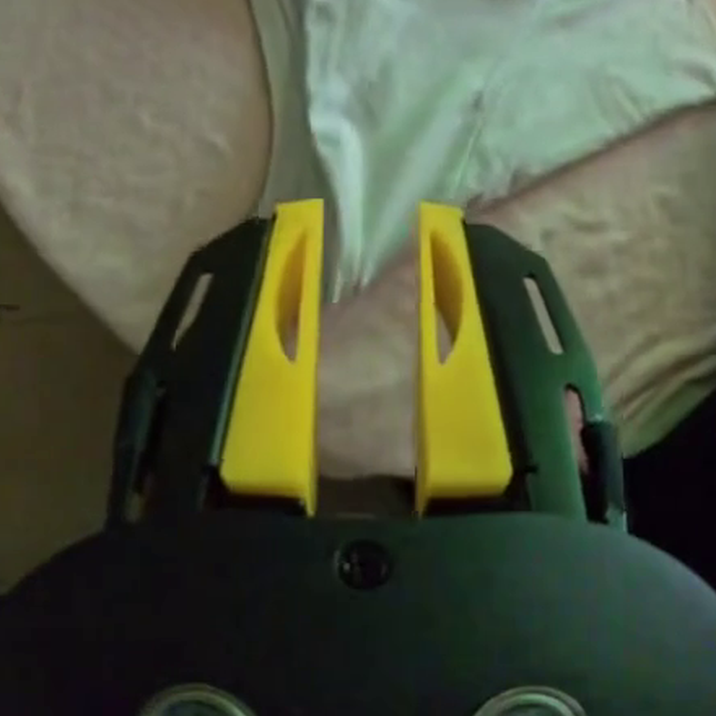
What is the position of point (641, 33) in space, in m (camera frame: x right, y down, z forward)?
(0.231, -0.239, 0.253)

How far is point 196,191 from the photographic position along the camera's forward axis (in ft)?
0.59

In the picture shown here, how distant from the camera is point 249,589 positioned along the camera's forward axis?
5.4cm

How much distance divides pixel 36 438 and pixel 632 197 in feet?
3.17

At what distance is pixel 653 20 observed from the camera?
258 mm

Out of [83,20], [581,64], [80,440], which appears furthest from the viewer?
[80,440]

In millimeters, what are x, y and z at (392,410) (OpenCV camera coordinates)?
(16, 25, 213)

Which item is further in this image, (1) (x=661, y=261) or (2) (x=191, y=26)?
(1) (x=661, y=261)

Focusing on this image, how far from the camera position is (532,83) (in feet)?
0.72

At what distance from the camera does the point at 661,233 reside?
0.27 meters

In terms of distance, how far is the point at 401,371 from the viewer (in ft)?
0.70

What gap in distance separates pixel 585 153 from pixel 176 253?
0.24 m

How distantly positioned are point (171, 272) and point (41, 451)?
810 millimetres

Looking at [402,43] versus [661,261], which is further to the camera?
[661,261]

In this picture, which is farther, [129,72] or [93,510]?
[93,510]

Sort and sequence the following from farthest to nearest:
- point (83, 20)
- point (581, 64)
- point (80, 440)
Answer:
point (80, 440) → point (581, 64) → point (83, 20)

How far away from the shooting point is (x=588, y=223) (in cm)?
24.7

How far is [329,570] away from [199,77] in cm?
20.2

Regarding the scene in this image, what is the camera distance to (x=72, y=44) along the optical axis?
151 mm

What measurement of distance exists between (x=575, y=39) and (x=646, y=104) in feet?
0.25

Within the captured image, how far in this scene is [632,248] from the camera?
0.859 feet

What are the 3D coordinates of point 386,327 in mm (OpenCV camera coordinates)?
(13, -13, 208)

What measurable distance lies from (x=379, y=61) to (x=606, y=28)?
0.20 meters
